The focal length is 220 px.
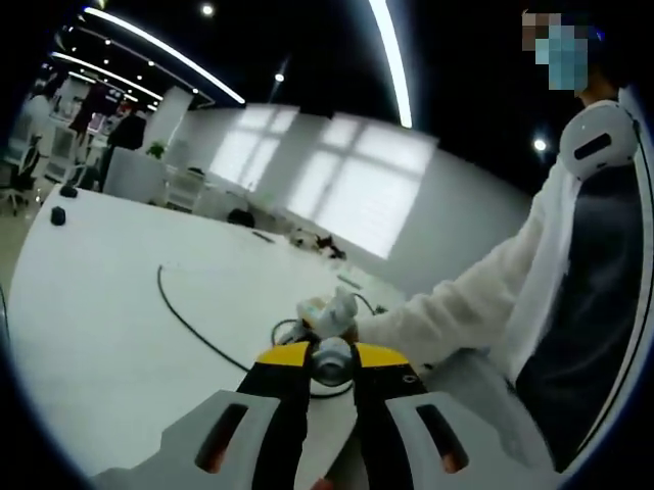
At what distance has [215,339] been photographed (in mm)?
350

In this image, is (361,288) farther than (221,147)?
No

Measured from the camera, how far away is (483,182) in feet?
6.870

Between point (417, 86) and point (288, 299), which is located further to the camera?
point (417, 86)

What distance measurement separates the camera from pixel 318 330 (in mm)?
279

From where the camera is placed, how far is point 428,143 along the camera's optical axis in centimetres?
237.4

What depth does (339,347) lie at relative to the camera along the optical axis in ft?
0.331

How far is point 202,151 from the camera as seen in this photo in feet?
12.744

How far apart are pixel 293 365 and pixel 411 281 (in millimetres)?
2541

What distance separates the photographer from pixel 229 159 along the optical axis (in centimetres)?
353.9

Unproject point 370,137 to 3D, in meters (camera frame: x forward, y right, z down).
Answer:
(2.655, 0.553, -1.503)

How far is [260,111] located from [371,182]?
8.779ft

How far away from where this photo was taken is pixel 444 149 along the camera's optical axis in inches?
90.01

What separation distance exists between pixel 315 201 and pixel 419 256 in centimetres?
152.5

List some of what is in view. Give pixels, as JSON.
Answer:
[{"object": "small round grey cable gland", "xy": [332, 363]}]

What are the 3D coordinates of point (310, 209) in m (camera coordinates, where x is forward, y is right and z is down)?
(2.895, -0.268, -0.507)

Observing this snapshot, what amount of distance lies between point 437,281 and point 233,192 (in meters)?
3.390

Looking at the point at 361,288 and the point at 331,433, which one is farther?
the point at 361,288
